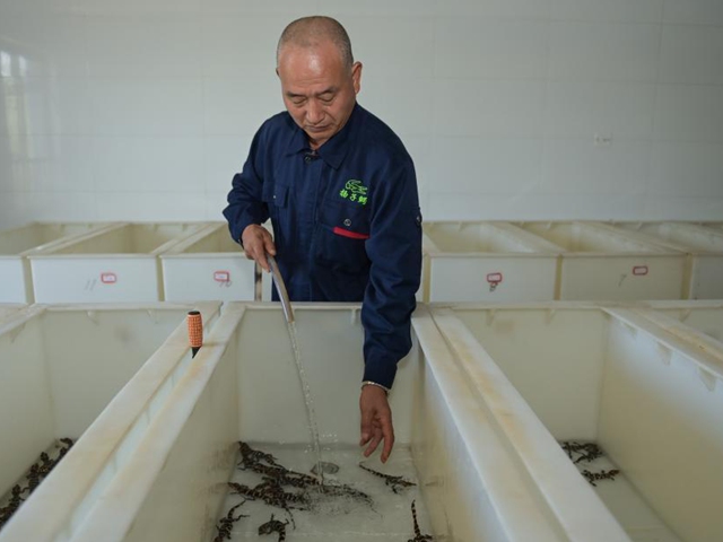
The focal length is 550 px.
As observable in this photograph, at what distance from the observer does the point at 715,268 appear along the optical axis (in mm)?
1948

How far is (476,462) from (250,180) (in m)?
1.03

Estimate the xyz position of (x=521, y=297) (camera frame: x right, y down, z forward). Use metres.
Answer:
(0.55, 0.09, 1.95)

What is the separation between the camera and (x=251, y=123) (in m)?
2.70

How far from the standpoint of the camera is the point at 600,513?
0.56m

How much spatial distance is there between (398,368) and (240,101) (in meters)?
1.93

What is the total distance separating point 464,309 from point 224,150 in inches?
73.7

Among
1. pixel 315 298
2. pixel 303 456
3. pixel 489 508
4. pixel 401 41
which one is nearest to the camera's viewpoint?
pixel 489 508

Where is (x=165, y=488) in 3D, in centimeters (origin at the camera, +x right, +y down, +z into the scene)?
(-24, 27, 66)

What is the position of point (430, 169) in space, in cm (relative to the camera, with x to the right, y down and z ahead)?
(35, -51, 279)

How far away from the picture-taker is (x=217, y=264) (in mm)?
1864

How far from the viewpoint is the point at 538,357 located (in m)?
1.27

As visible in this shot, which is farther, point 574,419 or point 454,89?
point 454,89

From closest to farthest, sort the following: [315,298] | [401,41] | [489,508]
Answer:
[489,508] → [315,298] → [401,41]

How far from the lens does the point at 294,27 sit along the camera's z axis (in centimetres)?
104

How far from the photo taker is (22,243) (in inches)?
98.0

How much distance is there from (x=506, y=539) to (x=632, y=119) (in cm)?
275

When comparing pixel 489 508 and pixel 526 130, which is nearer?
pixel 489 508

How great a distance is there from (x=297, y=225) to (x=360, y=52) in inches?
63.3

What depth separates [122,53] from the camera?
2601 mm

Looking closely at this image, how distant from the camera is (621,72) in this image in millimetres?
2767

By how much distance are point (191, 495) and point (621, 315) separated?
3.06ft

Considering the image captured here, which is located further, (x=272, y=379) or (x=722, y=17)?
(x=722, y=17)
